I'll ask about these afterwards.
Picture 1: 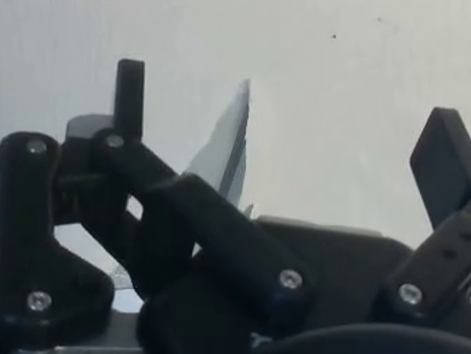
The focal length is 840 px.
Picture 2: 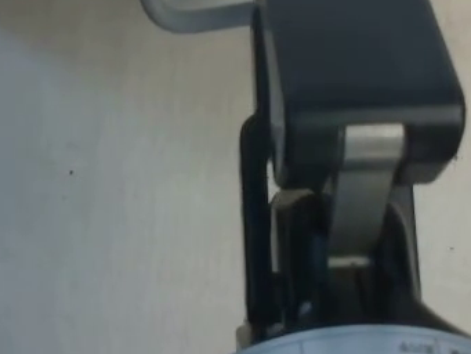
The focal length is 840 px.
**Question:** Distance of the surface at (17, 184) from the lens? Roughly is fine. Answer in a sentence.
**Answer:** Relative to the camera, the surface at (17, 184) sits at a depth of 528mm.

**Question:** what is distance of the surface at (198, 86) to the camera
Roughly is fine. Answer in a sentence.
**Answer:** The surface at (198, 86) lies at roughly 521mm from the camera.

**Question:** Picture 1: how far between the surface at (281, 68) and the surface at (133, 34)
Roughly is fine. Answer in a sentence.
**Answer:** The vector from the surface at (281, 68) to the surface at (133, 34) has a length of 113mm.

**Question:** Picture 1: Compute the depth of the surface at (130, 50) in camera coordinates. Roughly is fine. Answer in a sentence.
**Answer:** The surface at (130, 50) lies at roughly 619mm from the camera.

